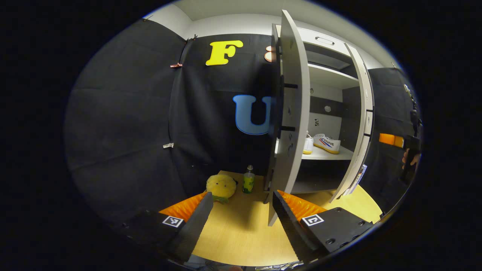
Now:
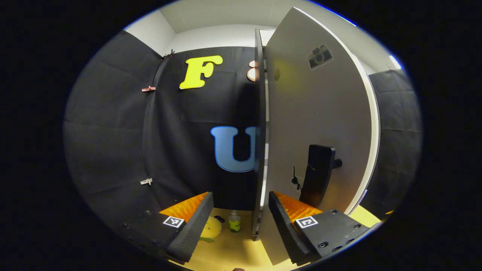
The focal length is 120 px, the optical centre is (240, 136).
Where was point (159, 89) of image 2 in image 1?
[185, 65]
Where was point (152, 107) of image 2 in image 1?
[179, 80]
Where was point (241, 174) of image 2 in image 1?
[257, 136]
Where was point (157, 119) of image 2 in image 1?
[184, 89]
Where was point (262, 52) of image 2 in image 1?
[278, 40]
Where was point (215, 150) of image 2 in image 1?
[235, 114]
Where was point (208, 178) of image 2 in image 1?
[227, 139]
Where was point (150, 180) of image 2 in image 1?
[172, 144]
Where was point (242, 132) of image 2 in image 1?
[259, 100]
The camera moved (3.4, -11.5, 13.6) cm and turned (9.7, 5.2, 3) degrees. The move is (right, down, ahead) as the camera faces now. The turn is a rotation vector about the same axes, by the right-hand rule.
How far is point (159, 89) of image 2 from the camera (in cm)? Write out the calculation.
Match in image 1: (185, 65)
Lens distortion: too large to triangulate
Estimated depth ~ 63.9 cm
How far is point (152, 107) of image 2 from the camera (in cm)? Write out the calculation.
Match in image 1: (179, 80)
Lens distortion: too large to triangulate
Estimated depth ~ 63.0 cm
